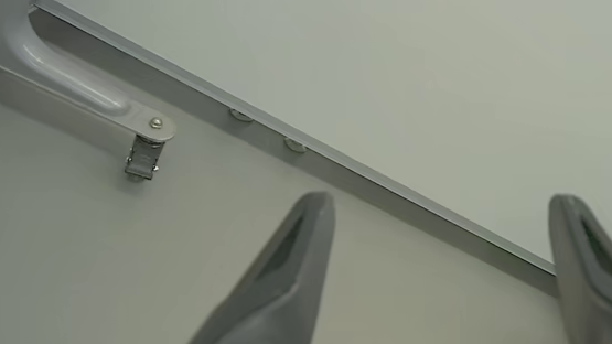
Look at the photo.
| point [213, 173] range from camera (millimeters) | 783 |
| estimated depth of point [611, 157] (millimeters) | 709 |
| measured depth of point [454, 267] (millimeters) | 860 |
| point [331, 67] depth from viewpoint (millimeters) | 721 |
| depth of point [63, 11] (millimeters) | 759 |
| point [461, 212] range from camera (millimeters) | 824 |
| camera range to point [6, 289] (millimeters) | 575 |
